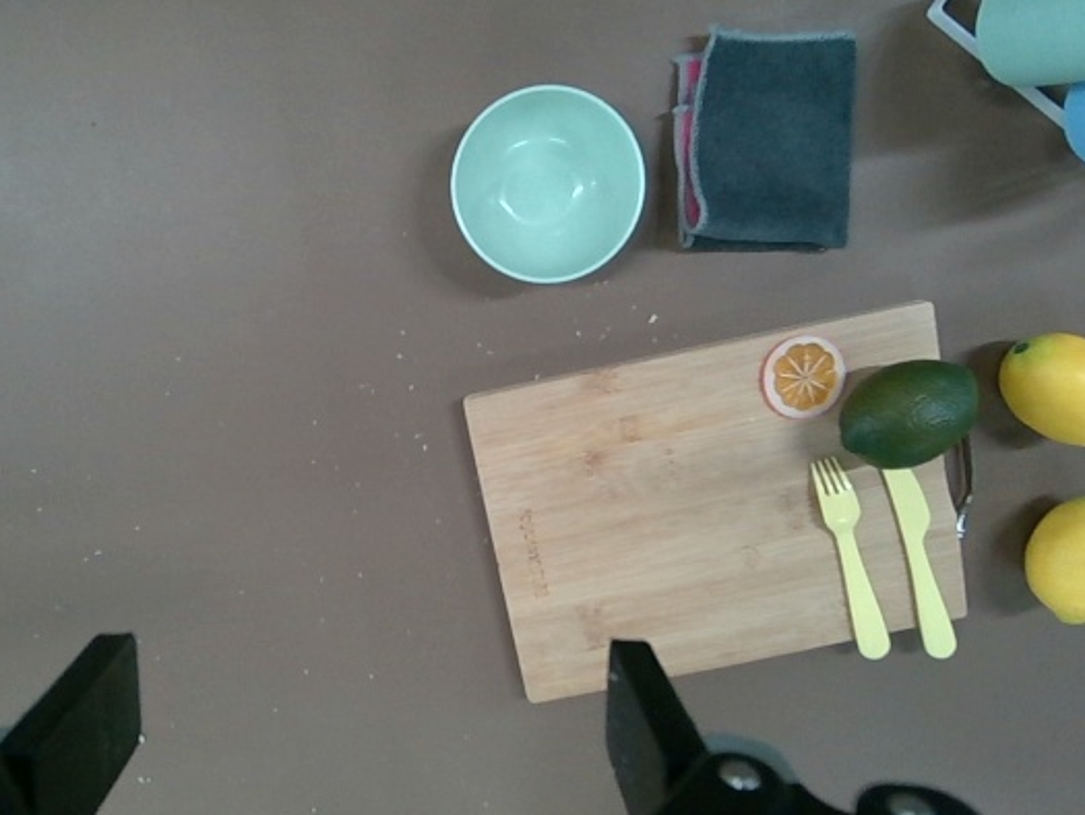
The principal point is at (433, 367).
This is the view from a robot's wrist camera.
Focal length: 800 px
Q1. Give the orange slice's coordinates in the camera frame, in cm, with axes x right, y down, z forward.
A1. (25.2, 0.1, 54.4)

